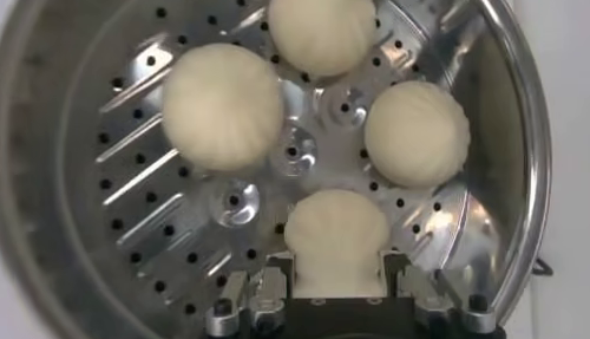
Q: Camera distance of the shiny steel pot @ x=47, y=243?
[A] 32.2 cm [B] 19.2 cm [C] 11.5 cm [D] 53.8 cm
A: [B] 19.2 cm
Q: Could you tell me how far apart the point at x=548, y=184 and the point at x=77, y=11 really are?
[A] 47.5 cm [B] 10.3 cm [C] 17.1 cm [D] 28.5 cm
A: [D] 28.5 cm
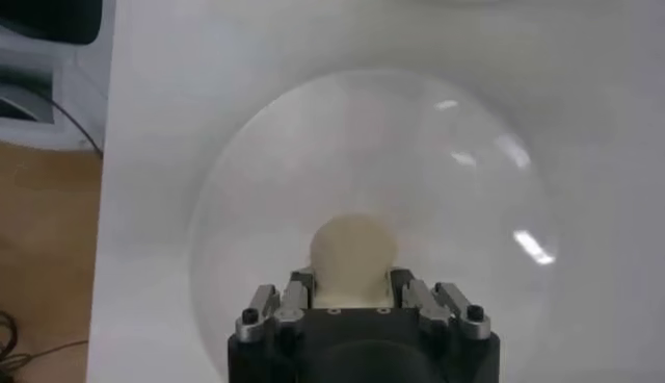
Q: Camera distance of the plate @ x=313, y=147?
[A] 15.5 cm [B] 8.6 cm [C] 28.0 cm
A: [C] 28.0 cm
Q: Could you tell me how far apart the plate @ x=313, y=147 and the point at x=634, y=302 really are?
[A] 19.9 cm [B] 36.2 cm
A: [B] 36.2 cm
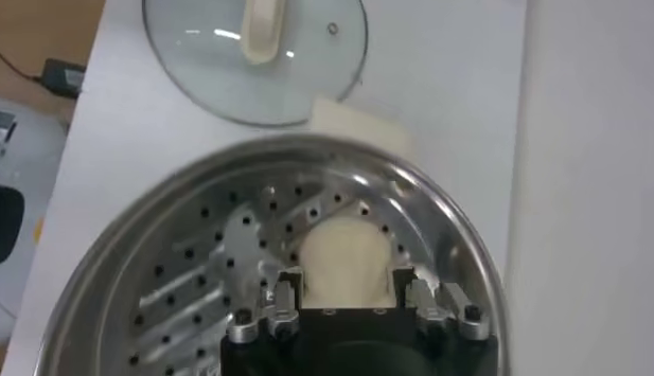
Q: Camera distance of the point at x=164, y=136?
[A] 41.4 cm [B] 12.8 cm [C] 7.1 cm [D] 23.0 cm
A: [A] 41.4 cm
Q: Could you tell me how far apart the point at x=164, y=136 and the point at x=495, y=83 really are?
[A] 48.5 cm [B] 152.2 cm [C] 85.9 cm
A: [A] 48.5 cm
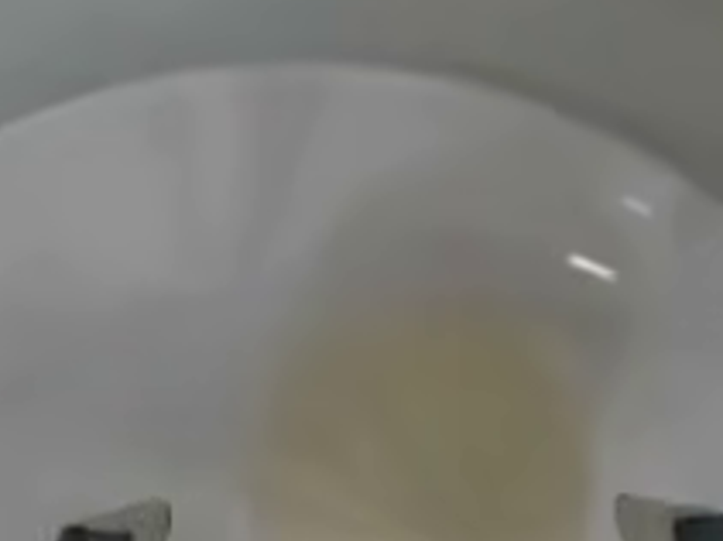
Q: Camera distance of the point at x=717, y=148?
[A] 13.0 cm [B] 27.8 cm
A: [B] 27.8 cm
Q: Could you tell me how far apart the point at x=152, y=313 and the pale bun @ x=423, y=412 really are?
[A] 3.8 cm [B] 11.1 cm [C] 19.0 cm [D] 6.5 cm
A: [D] 6.5 cm
